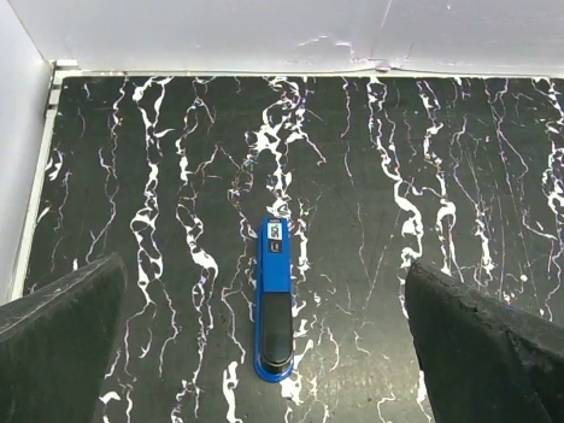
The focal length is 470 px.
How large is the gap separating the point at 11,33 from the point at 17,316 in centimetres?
49.7

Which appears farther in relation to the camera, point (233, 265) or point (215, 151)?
point (215, 151)

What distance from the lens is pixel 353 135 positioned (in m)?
0.544

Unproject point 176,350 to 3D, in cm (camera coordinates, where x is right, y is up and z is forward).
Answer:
(-9.8, -12.9, 43.7)

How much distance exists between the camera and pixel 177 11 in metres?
0.500

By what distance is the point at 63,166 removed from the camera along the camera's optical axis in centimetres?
50.7

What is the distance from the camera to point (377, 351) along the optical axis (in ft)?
1.467

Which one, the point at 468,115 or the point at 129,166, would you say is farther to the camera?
the point at 468,115

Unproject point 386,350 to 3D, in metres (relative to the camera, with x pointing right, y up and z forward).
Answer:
(0.098, -0.131, 0.448)

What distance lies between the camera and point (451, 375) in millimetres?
112

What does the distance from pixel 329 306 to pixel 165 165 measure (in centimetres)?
23.1

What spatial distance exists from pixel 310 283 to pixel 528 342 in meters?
0.391

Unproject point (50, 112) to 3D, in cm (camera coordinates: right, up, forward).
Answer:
(-26.8, 11.4, 53.6)

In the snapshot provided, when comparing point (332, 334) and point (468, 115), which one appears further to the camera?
point (468, 115)

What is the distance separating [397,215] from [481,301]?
1.340 feet

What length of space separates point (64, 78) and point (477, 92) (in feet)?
1.639

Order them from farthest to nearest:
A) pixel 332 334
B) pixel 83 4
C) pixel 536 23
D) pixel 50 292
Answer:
1. pixel 536 23
2. pixel 83 4
3. pixel 332 334
4. pixel 50 292

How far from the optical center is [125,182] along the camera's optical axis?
1.653ft

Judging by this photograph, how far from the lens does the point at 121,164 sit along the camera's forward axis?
0.513 meters

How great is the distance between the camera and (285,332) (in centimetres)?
39.5

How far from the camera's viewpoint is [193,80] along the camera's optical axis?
1.851 ft

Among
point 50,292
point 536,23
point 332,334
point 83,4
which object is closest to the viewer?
point 50,292

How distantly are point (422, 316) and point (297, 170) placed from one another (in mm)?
398
